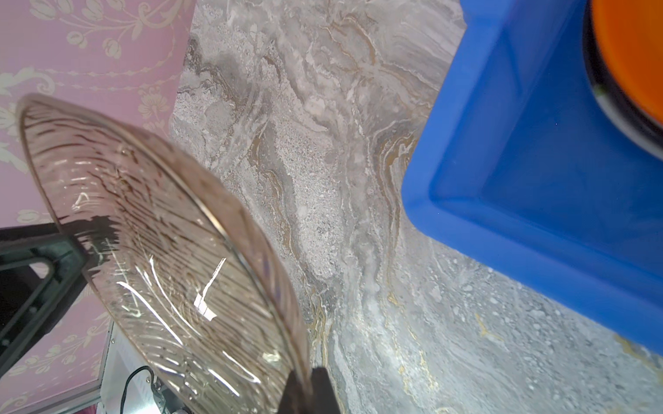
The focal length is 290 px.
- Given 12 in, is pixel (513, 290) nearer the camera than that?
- Yep.
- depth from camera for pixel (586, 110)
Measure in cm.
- The camera sees pixel (586, 110) at a depth of 17.2 cm.
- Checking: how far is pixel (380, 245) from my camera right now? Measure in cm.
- Pixel (380, 245) has a depth from the camera of 24.0 cm.
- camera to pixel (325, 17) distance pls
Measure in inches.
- Pixel (325, 17) has a depth from the camera of 10.6 in.
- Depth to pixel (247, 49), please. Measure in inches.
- The z-distance from the camera to pixel (247, 49) is 12.8 in.
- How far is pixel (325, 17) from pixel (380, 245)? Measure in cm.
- Pixel (325, 17) and pixel (380, 245) sit about 19.5 cm from each other.
